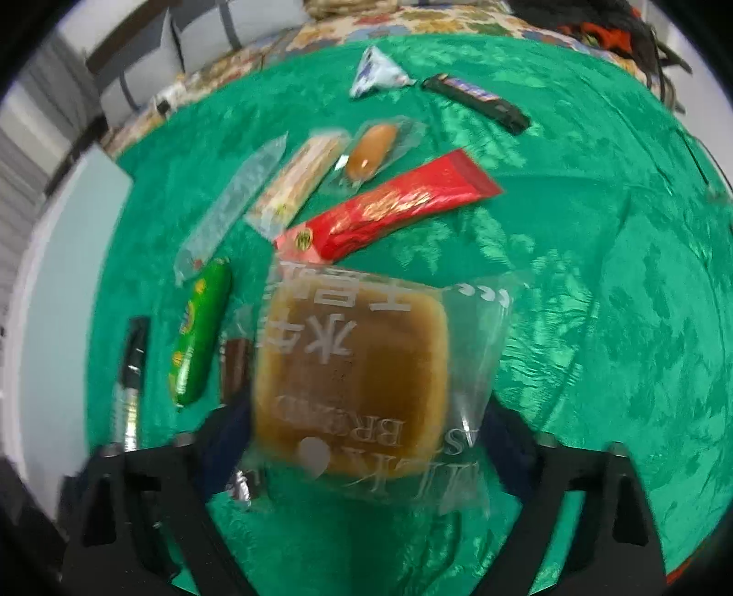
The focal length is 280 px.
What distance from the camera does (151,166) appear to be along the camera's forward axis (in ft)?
0.971

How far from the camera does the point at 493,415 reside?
0.278ft

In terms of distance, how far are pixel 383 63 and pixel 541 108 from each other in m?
0.158

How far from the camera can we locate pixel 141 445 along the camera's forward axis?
0.153m

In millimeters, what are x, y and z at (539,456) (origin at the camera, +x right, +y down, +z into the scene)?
(51, 44, 61)

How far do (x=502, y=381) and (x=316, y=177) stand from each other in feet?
0.559

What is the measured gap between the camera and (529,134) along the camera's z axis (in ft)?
0.563

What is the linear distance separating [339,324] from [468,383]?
0.048 m

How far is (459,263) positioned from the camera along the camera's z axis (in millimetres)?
148

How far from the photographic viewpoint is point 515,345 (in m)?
0.127

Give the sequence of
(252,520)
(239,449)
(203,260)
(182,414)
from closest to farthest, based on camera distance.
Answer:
1. (239,449)
2. (252,520)
3. (182,414)
4. (203,260)

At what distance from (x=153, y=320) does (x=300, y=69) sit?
0.367m

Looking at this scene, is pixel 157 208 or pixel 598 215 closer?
pixel 598 215

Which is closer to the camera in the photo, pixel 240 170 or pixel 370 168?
pixel 370 168

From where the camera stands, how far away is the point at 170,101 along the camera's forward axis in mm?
575

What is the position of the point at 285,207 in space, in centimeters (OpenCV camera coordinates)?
(-5.1, -6.3, 17.2)

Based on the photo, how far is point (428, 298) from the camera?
93 millimetres
